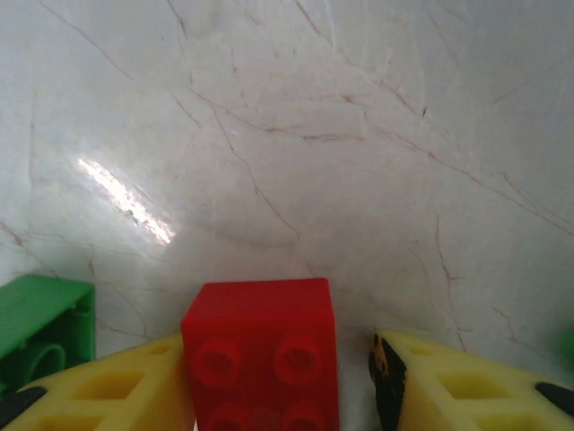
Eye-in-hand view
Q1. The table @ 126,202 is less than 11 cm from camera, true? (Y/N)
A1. Y.

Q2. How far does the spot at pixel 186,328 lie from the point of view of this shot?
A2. 7.2 cm.

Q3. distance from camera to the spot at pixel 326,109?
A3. 7.8 cm.

